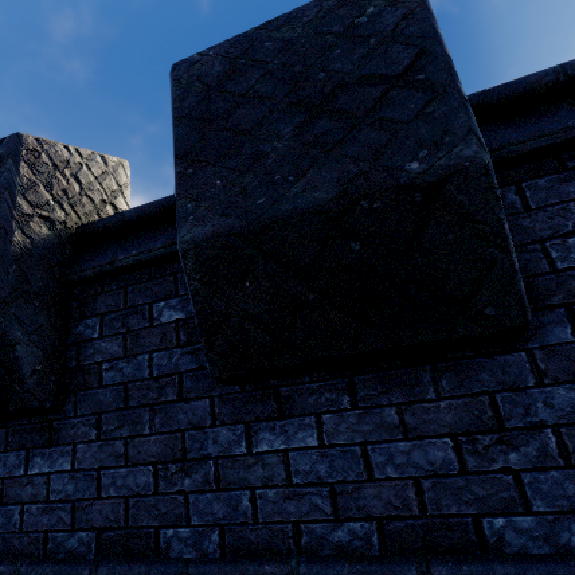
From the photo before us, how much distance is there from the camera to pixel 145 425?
7.76 feet

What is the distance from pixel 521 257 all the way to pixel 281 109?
128 centimetres

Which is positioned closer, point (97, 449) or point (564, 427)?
point (564, 427)

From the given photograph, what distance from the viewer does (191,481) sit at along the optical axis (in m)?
2.21

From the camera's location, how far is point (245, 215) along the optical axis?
1.94 metres

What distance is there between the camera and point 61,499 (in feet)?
7.88

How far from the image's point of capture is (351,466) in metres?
2.02

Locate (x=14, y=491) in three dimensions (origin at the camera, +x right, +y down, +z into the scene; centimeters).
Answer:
(-167, 124, 251)

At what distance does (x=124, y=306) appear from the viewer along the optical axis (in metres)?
2.62

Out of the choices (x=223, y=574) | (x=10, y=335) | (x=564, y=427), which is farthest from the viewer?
(x=10, y=335)

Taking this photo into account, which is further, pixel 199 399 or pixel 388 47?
pixel 199 399

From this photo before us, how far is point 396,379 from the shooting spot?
2059 millimetres

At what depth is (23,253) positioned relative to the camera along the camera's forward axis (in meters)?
2.47

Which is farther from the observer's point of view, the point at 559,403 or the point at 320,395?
the point at 320,395

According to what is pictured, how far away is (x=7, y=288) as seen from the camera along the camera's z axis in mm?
2309

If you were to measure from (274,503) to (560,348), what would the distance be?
55.4 inches

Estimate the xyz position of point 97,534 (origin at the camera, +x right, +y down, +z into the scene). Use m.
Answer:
(-1.03, 1.33, 2.28)

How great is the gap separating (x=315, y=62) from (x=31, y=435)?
2.71m

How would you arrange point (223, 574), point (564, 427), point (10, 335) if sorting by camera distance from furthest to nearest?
point (10, 335) > point (223, 574) > point (564, 427)

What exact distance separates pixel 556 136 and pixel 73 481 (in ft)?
10.00

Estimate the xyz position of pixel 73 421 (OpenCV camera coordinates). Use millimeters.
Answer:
(-1305, 808, 2513)

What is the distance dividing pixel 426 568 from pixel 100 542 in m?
1.63

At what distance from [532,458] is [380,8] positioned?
6.73 feet
